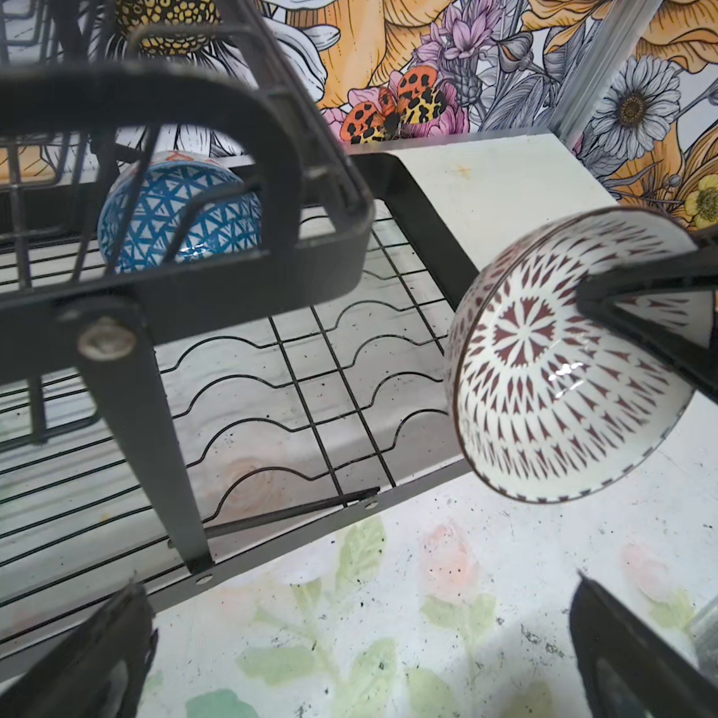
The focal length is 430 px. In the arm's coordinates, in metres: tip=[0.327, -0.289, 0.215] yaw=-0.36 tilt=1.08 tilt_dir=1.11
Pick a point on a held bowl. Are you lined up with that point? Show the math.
Held bowl: pixel (547, 394)
Spot straight below the gripper: (297, 657)
Gap right in the picture ≈ 0.109 m
Gap up in the picture ≈ 0.100 m
Picture right, in the arm's axes = (cos(yaw), sin(yaw)) = (cos(-0.36), sin(-0.36)) = (0.936, -0.352)
Picture up, in the arm's axes = (-sin(yaw), cos(yaw)) = (0.352, 0.936)
Move = gap right · picture right + gap up · picture up = 0.109 · (0.936, -0.352) + 0.100 · (0.352, 0.936) = (0.137, 0.055) m
Goal = tip + move = (0.327, -0.289) + (0.137, 0.055) = (0.464, -0.234) m
Length of the move = √(0.137² + 0.055²) = 0.148 m
Lined up (within 0.02 m)? 0.148 ≥ 0.02, so no
